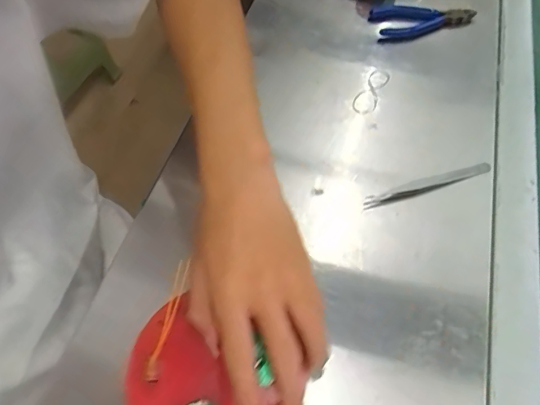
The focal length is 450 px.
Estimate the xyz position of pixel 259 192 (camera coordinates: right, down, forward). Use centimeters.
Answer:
(-0.7, -0.7, 31.5)

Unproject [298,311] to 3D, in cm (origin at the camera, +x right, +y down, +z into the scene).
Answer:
(1.9, 7.2, 29.8)

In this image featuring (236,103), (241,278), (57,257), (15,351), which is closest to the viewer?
(241,278)

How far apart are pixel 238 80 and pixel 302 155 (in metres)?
0.114

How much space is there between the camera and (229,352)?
0.970 feet

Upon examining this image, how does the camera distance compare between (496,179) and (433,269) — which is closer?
(433,269)

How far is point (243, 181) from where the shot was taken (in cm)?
31.4

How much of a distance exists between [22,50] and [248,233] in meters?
0.203

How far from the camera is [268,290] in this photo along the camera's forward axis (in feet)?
0.972

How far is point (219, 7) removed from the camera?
354 millimetres

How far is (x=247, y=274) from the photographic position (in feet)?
0.972

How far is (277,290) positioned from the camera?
0.976 feet

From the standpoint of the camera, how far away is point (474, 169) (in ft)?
1.389

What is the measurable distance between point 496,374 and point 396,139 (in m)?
0.223

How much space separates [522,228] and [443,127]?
0.406 ft

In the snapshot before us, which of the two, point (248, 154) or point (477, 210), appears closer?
point (248, 154)

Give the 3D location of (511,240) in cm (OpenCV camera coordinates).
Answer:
(20.9, 3.3, 38.5)

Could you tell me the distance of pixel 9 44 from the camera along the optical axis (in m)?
0.305

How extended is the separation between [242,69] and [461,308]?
0.270 meters

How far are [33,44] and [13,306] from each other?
214mm

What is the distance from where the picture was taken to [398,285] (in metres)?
0.412

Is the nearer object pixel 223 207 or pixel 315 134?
pixel 223 207

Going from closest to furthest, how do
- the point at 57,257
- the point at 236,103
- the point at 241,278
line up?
the point at 241,278 < the point at 236,103 < the point at 57,257
